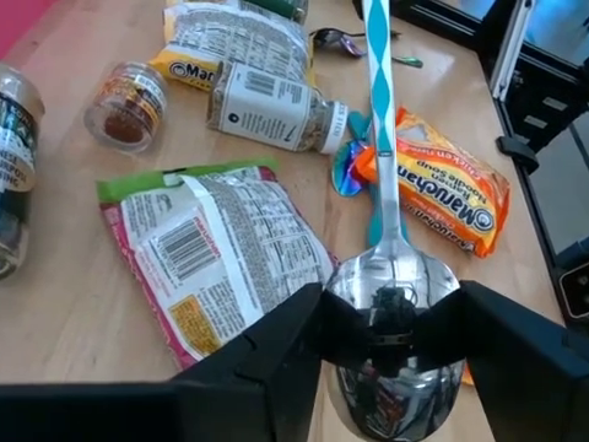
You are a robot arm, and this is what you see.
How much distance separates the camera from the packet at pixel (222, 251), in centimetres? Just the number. 21.8
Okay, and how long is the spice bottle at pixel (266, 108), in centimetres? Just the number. 10.4
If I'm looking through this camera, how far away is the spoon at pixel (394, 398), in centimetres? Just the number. 9.4
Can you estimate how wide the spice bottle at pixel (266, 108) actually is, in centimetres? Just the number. 5.2
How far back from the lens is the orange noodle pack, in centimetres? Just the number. 33.5
